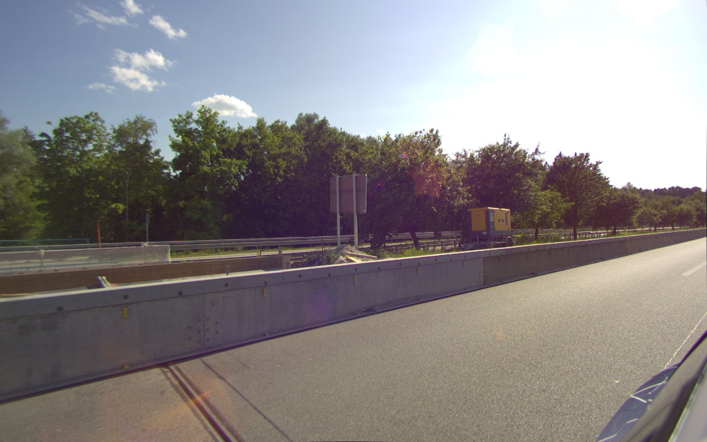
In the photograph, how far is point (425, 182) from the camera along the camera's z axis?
53.4ft

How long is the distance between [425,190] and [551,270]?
6.87 metres

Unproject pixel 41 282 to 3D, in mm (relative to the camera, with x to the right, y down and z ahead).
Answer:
(-6161, 1264, 7328)

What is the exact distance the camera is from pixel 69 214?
26863mm

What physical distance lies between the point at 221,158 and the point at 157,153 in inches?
220

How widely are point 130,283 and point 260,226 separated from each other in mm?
24150

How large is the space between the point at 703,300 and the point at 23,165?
6869 centimetres

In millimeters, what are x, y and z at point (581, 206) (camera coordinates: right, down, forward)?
(21042, -943, 33053)

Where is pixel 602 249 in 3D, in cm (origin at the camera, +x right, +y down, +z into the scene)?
(926, 113, 1331)

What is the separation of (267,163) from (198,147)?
6378 millimetres

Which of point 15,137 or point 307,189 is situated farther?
point 15,137

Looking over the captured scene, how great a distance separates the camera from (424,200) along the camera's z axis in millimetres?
15814

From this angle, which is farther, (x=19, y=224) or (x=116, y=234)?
(x=19, y=224)

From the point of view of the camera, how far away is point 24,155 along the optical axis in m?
51.1

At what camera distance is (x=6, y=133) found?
2084 inches

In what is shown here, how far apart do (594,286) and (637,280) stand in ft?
5.83

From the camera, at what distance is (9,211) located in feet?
178

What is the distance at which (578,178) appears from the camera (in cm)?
3340

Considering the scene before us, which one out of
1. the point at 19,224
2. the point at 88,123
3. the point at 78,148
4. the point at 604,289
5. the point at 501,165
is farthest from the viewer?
the point at 19,224

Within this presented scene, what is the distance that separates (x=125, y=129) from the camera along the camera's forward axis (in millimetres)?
25647

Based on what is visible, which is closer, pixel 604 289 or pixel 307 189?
pixel 604 289

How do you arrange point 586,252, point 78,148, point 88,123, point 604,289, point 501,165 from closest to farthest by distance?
point 604,289, point 586,252, point 501,165, point 88,123, point 78,148

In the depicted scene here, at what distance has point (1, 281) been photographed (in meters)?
6.94
